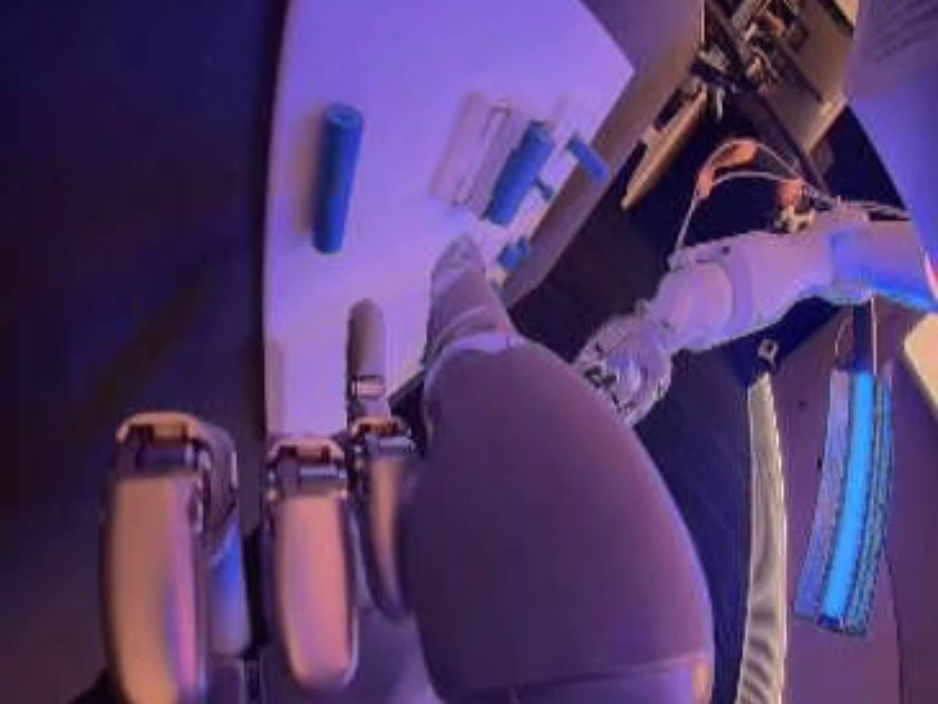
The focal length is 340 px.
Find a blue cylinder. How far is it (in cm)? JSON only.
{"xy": [340, 124], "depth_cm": 9.8}
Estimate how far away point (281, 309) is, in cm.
16.3
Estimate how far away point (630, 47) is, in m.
0.234
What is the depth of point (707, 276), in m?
0.348
